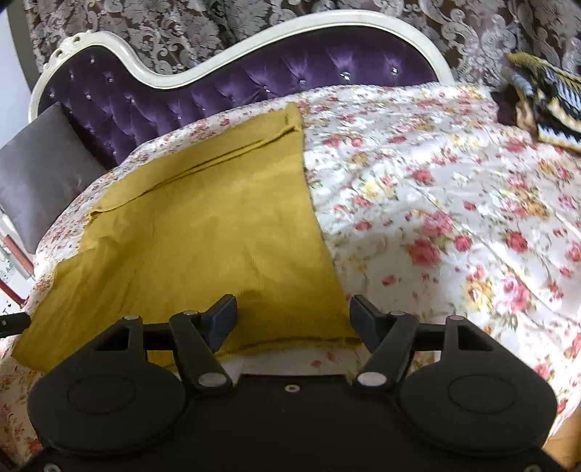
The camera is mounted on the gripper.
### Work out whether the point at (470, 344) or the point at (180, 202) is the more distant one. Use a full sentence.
Depth comparison of the point at (470, 344) and the point at (180, 202): the farther is the point at (180, 202).

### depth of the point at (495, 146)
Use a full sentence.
The distance from the camera to the point at (495, 146) is 243 mm.

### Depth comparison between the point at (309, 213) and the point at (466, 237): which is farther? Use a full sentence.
Out of the point at (309, 213) and the point at (466, 237), the one further from the camera is the point at (309, 213).

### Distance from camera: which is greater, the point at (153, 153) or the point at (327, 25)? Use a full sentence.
Out of the point at (153, 153) and the point at (327, 25), the one further from the camera is the point at (153, 153).

